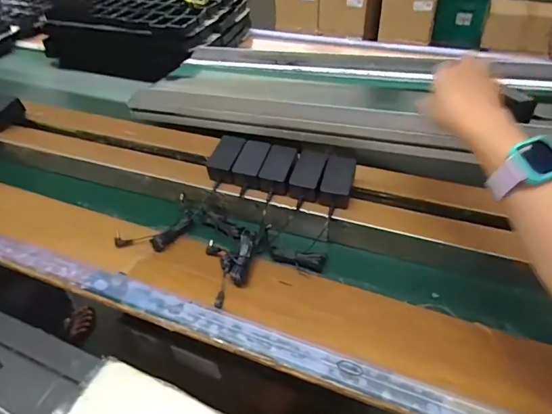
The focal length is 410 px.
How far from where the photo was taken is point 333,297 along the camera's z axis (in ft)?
1.800

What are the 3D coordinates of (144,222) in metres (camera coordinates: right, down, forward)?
(-0.210, 0.025, 0.661)

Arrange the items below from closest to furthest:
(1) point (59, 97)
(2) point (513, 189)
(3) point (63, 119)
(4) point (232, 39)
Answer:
(2) point (513, 189) → (3) point (63, 119) → (1) point (59, 97) → (4) point (232, 39)

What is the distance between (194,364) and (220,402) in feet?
0.290

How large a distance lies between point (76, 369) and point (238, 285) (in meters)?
0.250

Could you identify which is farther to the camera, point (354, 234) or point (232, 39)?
point (232, 39)

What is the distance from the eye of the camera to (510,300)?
0.514 meters

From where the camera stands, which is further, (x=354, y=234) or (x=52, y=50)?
(x=52, y=50)

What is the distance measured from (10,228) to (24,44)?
30.23 inches

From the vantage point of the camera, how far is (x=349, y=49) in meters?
1.165

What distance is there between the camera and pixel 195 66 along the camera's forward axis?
0.936 m

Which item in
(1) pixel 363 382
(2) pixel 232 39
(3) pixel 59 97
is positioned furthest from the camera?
(2) pixel 232 39

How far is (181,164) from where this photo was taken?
0.713 metres

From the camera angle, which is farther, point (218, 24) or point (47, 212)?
point (218, 24)

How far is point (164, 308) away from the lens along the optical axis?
53.3 centimetres

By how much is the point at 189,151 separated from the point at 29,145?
0.307m

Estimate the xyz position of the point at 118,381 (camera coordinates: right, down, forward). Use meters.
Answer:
(-0.202, 0.224, 0.533)

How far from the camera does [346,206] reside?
1.954 ft

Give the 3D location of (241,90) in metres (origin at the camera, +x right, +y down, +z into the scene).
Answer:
(-0.071, -0.242, 0.860)

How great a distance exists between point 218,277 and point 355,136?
1.061ft

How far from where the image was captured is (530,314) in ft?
1.647

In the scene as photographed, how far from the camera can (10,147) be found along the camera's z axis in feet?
2.520

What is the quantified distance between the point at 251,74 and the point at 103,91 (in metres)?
0.386
